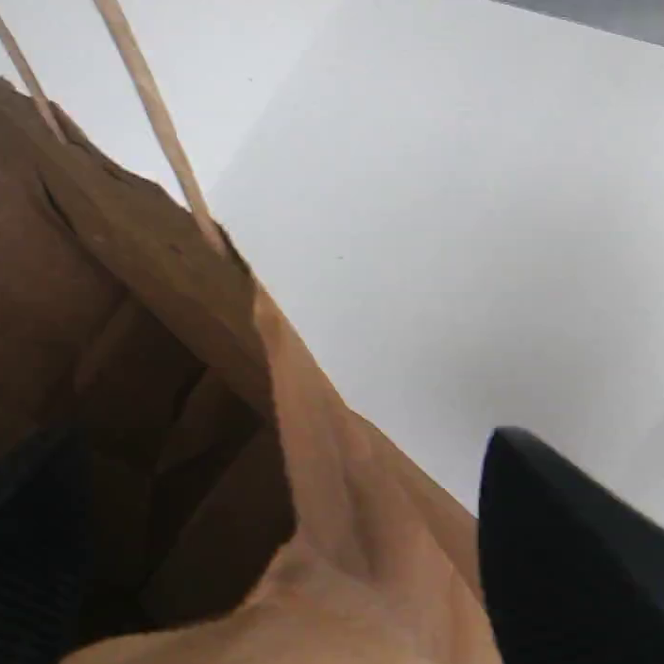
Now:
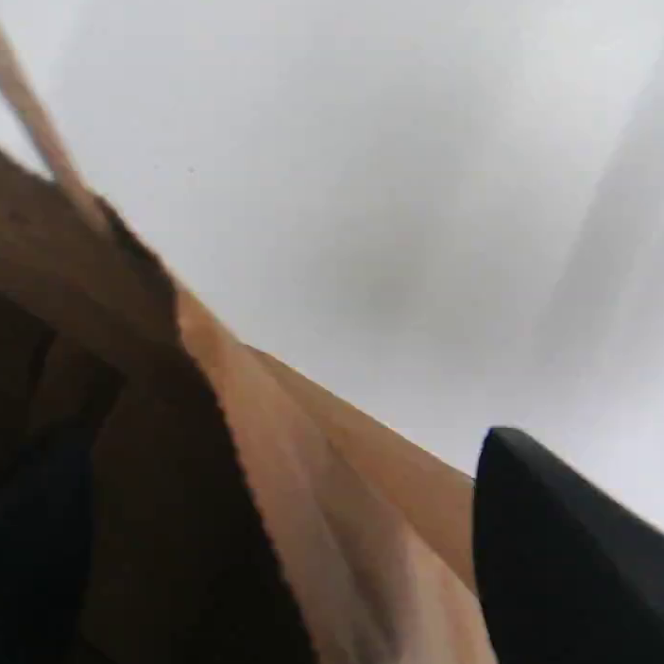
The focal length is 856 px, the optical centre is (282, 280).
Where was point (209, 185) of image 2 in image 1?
[366, 273]
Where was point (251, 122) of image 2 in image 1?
[415, 224]
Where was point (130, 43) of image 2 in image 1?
[324, 139]
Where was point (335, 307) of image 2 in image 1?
[459, 405]
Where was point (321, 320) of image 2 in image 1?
[444, 414]
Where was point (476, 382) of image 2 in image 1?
hidden
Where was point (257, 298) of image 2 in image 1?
[389, 383]
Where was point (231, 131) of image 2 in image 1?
[396, 230]
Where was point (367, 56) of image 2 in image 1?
[533, 183]
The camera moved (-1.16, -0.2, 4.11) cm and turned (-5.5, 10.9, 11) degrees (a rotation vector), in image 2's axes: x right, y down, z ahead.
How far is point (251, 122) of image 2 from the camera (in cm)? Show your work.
In image 1: (415, 224)
Lens distortion: small
With the camera's turn undone = (415, 224) rotated by (5.5, -10.9, -11) degrees = (232, 133)
Shift in x = 232 - 251 = -19 px
Pixels from centre = 232 - 282 = -50 px
Depth = (focal length · move right - pixels from centre · move ahead) / shift = (856 · (-1.16) - (-50) · 4.11) / (-19) = (-992.96 - (-205.5)) / (-19) = -787.46 / (-19) = 41.4 cm
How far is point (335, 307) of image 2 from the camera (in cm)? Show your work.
In image 1: (459, 405)
Lens distortion: small
With the camera's turn undone = (459, 405) rotated by (5.5, -10.9, -11) degrees = (306, 301)
Shift in x = 306 - 335 = -29 px
Pixels from centre = 306 - 282 = 24 px
Depth = (focal length · move right - pixels from centre · move ahead) / shift = (856 · (-1.16) - 24 · 4.11) / (-29) = (-992.96 - 98.64) / (-29) = -1091.6 / (-29) = 37.6 cm
